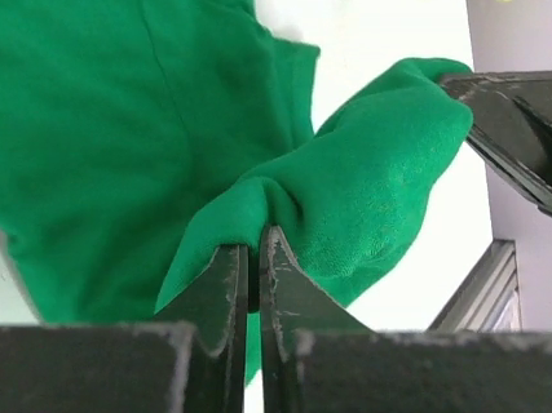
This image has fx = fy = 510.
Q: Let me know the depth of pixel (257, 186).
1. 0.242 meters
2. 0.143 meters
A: 2
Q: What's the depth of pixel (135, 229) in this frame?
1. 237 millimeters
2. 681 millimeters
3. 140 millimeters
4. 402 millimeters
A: 1
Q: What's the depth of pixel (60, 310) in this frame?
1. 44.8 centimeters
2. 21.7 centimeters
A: 2
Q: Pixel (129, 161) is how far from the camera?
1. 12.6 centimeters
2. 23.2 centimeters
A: 2
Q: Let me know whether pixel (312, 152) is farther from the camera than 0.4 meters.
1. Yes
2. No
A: 2
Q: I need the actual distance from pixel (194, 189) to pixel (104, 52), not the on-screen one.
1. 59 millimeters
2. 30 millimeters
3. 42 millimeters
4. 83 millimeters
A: 4
